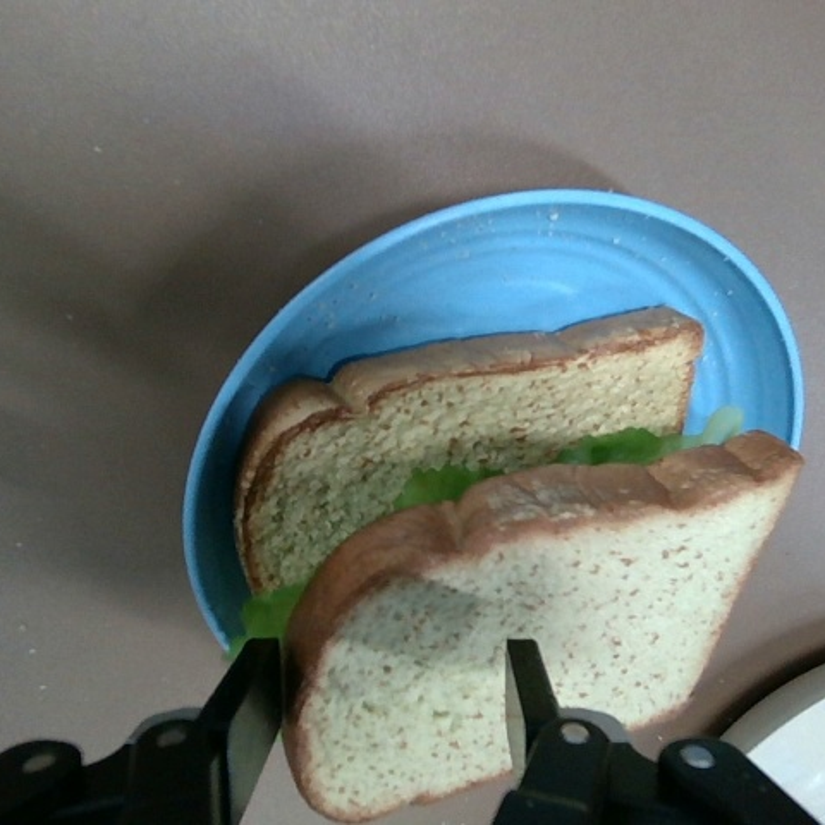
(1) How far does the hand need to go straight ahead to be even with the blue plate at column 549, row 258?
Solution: 34 mm ahead.
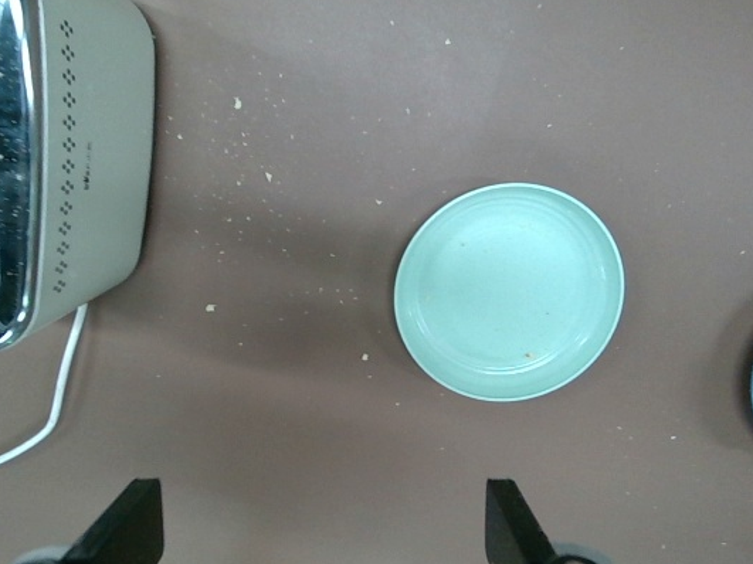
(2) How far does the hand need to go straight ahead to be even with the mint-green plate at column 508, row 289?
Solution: 334 mm ahead.
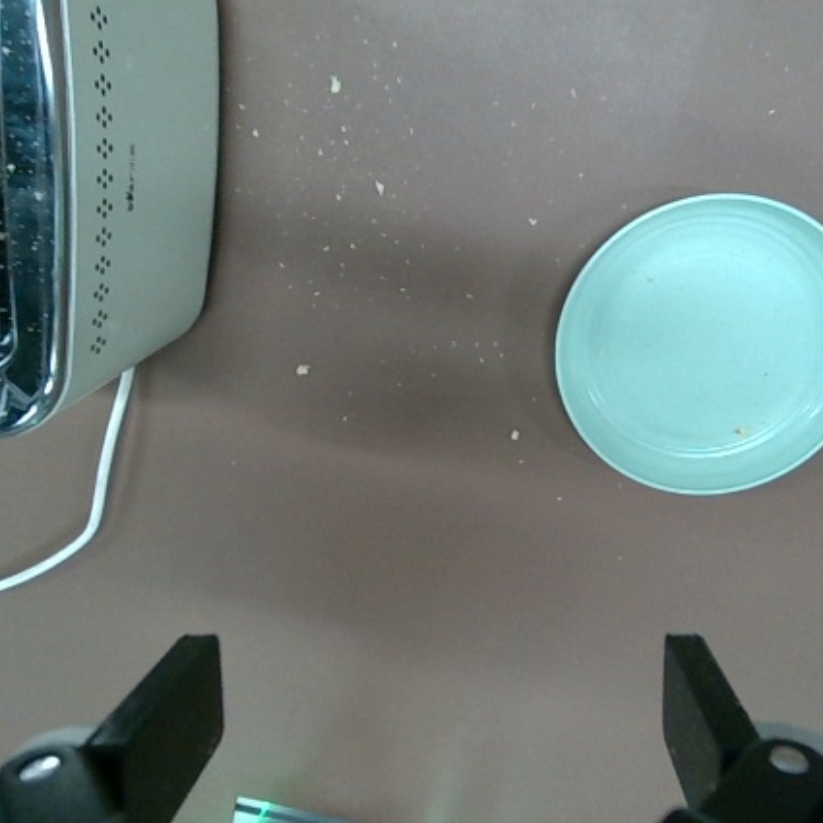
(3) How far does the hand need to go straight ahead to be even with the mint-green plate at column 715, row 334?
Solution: 330 mm ahead.
